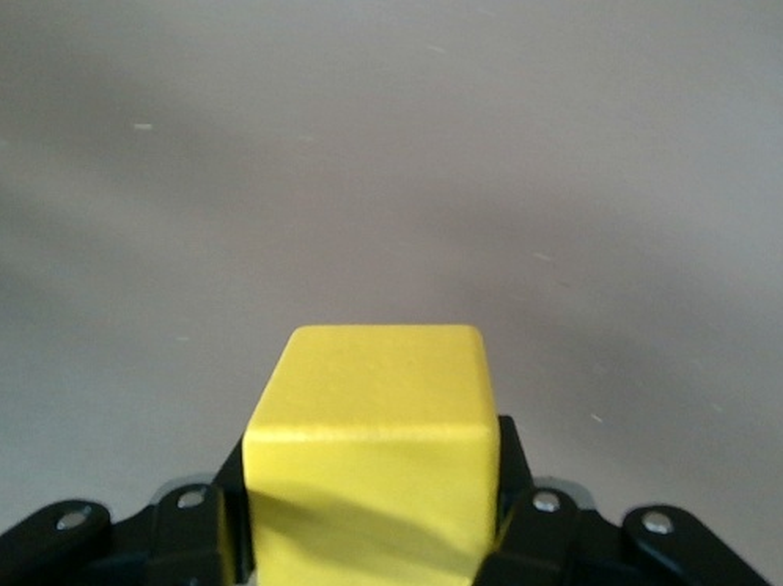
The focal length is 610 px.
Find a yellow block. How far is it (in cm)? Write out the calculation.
Location: (370, 443)
Edge pixels: (244, 463), (496, 463)
Apparent size = 496 - 244 = 252 px
True size ≈ 4.9 cm
Depth = focal length × true size / apparent size = 610 × 4.9 / 252 = 11.9 cm
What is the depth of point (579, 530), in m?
0.106
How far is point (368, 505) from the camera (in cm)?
11.9
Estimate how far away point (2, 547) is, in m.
0.101
